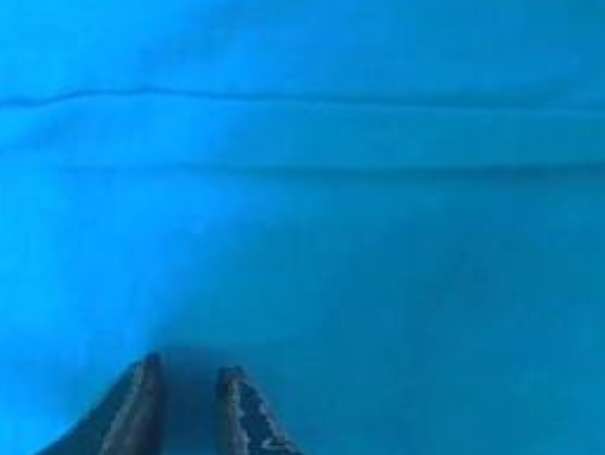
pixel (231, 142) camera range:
14cm
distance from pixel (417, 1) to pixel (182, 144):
4cm
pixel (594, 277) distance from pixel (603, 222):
1cm
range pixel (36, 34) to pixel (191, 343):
5cm
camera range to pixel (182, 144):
14cm
